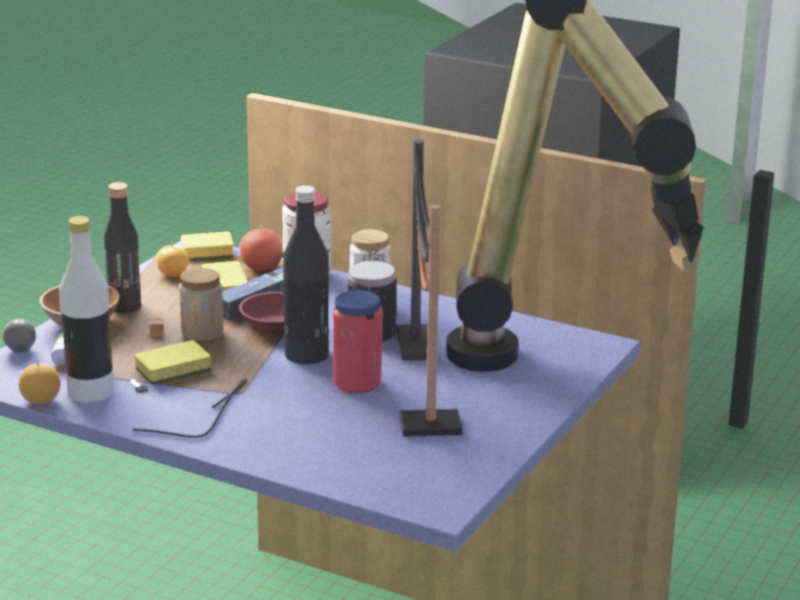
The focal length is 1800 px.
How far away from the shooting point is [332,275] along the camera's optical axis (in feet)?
11.00

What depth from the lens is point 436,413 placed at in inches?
111.81

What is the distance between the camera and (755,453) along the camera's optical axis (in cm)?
450.0

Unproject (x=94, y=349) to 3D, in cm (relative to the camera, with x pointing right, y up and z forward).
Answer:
(-48.5, -7.9, 285.5)

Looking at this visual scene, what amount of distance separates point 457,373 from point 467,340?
61 mm

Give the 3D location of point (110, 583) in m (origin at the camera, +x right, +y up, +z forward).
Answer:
(-0.635, -0.622, 3.946)

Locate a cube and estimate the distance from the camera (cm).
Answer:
(156, 327), 310.1 cm

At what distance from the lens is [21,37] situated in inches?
301.20

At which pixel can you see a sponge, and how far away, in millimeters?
(208, 246), 3396 millimeters

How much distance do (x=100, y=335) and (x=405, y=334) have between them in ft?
1.78

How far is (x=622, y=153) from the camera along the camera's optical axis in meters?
4.07

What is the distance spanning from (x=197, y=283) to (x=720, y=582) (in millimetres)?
1553

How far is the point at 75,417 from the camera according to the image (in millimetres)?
2845

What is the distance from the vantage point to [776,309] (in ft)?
17.29

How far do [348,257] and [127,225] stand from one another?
634 mm

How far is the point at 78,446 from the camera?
4491mm

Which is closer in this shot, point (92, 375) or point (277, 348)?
point (92, 375)

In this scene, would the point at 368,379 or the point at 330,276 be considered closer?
the point at 368,379
